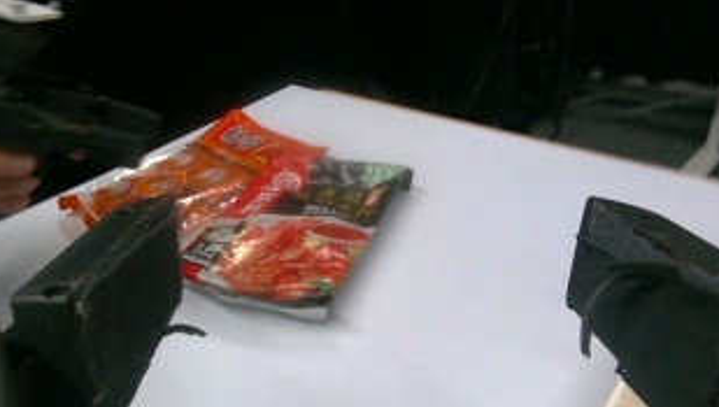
[request] Work out which of point x=671, y=343 and point x=308, y=126 is closer to the camera.
[reply] Going with point x=671, y=343.
[request] What's the spatial distance between point x=329, y=403 and point x=308, y=308? Round it.
[reply] approx 0.07 metres
[request] I'm wondering how far point x=603, y=375 is from point x=671, y=343. Round it.
[reply] 0.27 metres
